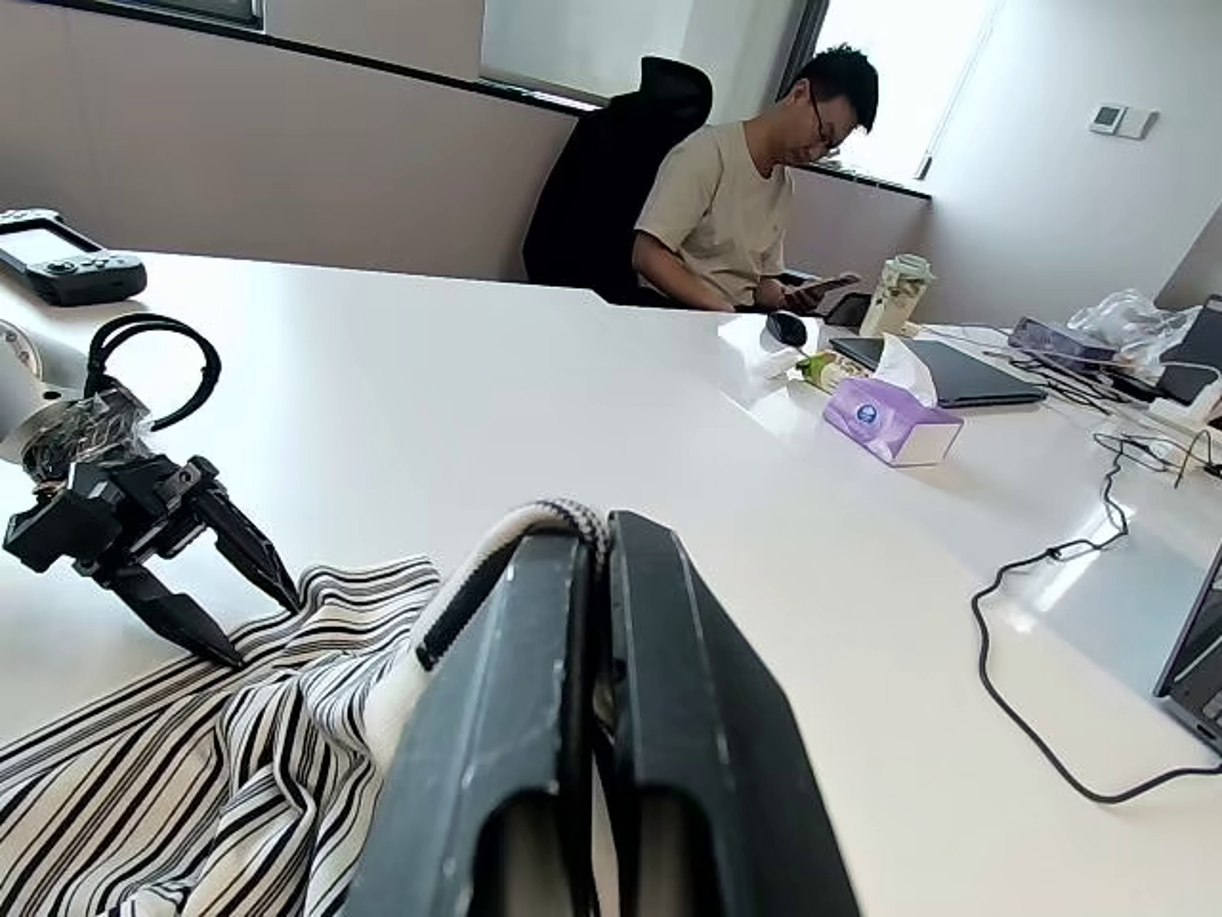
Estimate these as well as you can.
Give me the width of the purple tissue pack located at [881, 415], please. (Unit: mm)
about 80 mm
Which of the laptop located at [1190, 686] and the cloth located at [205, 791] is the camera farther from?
the laptop
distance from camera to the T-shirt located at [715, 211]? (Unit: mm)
about 1353 mm
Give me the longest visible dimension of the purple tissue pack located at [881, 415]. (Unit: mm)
about 151 mm
